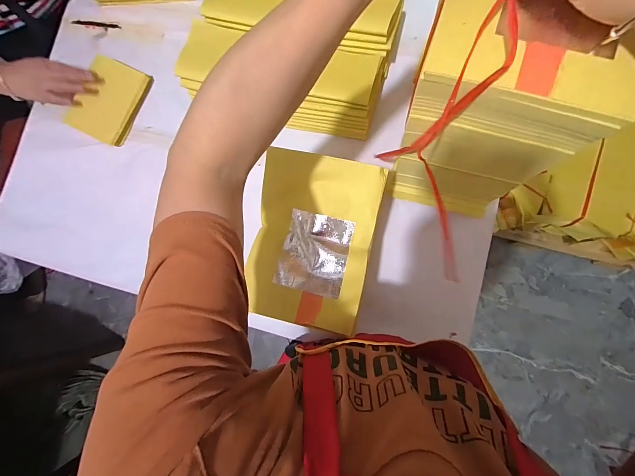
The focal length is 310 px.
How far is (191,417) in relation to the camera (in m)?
0.154

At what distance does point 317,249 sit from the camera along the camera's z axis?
41.3 cm

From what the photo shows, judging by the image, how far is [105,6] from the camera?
27.19 inches

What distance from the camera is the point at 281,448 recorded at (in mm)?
173

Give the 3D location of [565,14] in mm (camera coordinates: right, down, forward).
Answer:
(196, -176, 244)

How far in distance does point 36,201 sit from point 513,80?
97.4 centimetres

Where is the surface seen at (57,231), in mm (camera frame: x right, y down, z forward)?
(-682, -17, 793)

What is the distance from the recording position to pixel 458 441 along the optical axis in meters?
0.216

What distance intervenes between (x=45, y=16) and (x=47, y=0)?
0.035 m

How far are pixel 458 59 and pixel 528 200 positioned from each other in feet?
3.015

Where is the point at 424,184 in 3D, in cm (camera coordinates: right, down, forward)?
(18.7, -9.4, 53.4)

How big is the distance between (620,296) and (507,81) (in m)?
1.660

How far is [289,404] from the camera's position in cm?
20.7

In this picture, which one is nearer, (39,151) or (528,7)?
(528,7)

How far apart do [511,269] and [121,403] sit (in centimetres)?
158.2

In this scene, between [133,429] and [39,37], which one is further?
[39,37]

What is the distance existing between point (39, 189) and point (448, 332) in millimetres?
973

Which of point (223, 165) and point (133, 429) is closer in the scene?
point (133, 429)

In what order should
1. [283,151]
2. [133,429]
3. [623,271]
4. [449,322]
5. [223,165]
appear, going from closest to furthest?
1. [133,429]
2. [223,165]
3. [283,151]
4. [449,322]
5. [623,271]

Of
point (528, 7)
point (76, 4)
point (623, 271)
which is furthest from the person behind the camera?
point (623, 271)

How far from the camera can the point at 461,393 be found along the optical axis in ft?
0.873

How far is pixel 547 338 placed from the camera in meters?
1.360

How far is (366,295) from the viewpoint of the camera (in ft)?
1.795
